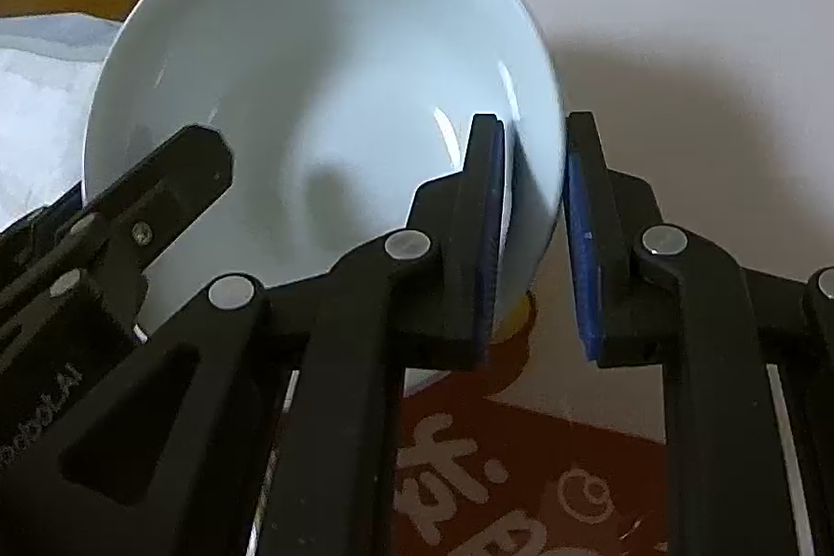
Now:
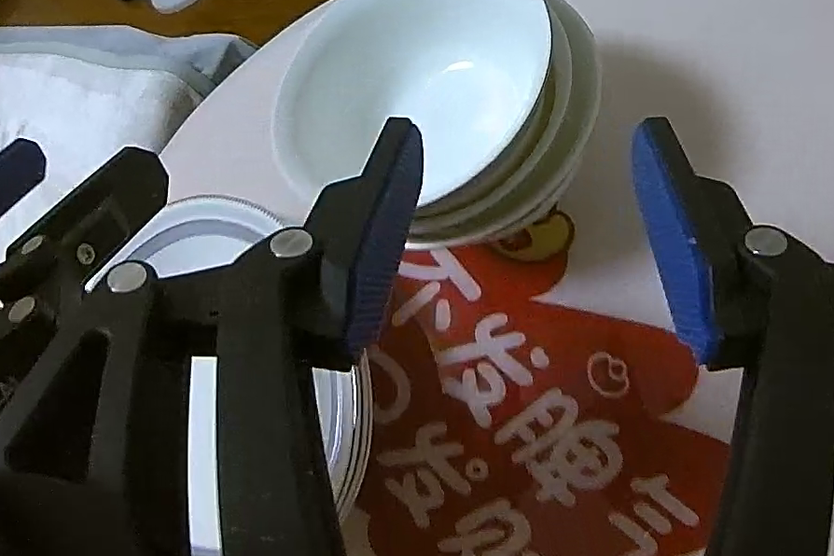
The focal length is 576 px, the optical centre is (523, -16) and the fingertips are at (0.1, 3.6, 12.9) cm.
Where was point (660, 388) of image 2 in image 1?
[650, 512]
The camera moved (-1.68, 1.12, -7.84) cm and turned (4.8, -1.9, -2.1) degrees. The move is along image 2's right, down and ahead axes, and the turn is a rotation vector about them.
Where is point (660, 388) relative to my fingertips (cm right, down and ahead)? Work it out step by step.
Same point in image 1: (650, 512)
Lens distortion: too large to triangulate
Depth by eye: about 17.5 cm
Right of the camera: about 5.2 cm
Down from the camera: about 15.4 cm
Offset = (right, down, depth) - fingertips = (5.2, 15.4, 17.5) - (0.1, 3.6, 12.9) = (5.1, 11.8, 4.6) cm
Is that point where the fingertips would close? no
